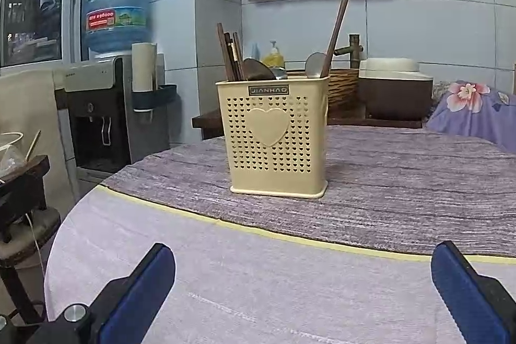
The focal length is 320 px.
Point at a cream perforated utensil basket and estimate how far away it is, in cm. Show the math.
Position in the image: (274, 121)
Opposite edges: (272, 80), (274, 195)
Size in pixels = √((274 - 272)² + (195 - 80)²) = 115 px
Actual size ≈ 15.2 cm
Depth = focal length × actual size / size in pixels = 320 × 15.2 / 115 = 42.3 cm
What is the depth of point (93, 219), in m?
0.354
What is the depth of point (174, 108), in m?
1.201
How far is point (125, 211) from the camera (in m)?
0.382
